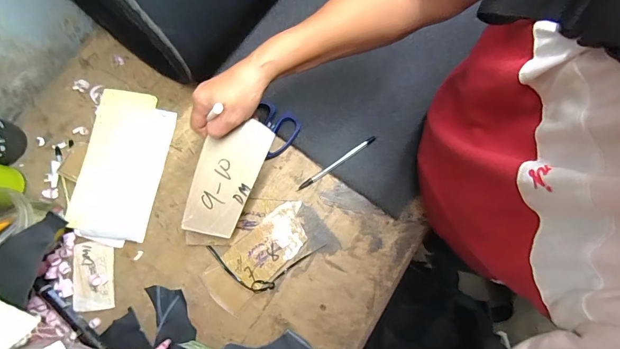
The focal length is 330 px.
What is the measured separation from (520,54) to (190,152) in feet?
1.42

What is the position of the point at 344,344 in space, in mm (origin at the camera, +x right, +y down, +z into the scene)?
(46, 229, 446)

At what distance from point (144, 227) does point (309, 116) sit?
0.29 meters

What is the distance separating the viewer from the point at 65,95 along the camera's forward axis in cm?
51.9

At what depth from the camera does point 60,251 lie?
464mm

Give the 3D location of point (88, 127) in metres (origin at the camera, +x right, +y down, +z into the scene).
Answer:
(-0.343, -0.072, 0.512)

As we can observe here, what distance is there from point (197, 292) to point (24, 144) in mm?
353

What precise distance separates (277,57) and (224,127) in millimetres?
95

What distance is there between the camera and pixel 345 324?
45.4cm

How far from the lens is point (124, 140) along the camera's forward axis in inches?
19.79

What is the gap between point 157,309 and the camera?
1.490ft

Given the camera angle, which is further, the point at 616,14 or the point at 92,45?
the point at 92,45

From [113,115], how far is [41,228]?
0.19 meters

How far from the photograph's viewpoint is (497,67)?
10.54 inches

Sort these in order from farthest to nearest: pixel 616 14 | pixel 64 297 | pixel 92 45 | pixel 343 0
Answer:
pixel 92 45
pixel 64 297
pixel 343 0
pixel 616 14

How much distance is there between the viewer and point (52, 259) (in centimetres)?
46.0

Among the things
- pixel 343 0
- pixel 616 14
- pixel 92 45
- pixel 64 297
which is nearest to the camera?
pixel 616 14

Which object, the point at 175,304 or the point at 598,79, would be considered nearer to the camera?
the point at 598,79

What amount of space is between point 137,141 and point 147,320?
0.26 m

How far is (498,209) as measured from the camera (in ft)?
0.87

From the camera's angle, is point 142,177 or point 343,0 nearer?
point 343,0

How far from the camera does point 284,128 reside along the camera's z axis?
0.51m

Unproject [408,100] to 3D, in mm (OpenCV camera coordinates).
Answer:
(155, -116, 519)
